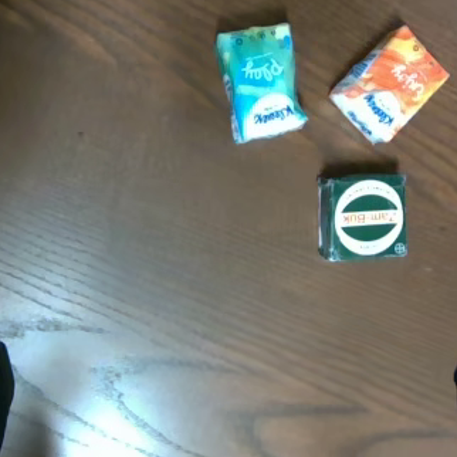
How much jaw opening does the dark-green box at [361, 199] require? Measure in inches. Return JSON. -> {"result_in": 2.6}
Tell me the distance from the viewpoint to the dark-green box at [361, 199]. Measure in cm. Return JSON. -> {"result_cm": 34.0}
